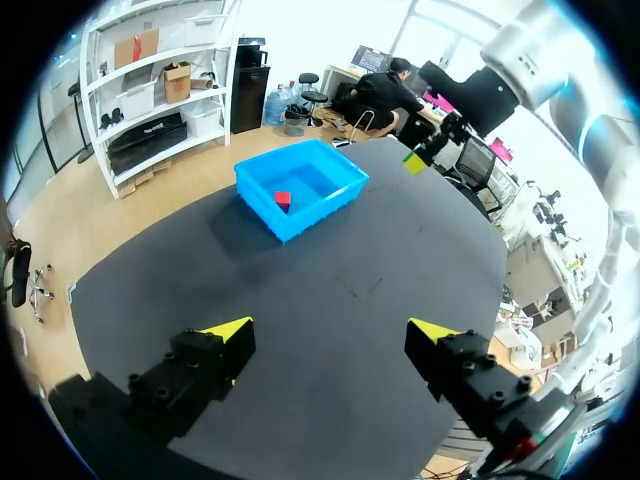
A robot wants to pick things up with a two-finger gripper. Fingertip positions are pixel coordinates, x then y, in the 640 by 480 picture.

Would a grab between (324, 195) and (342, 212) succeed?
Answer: Yes

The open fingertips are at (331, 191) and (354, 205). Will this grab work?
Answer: Yes

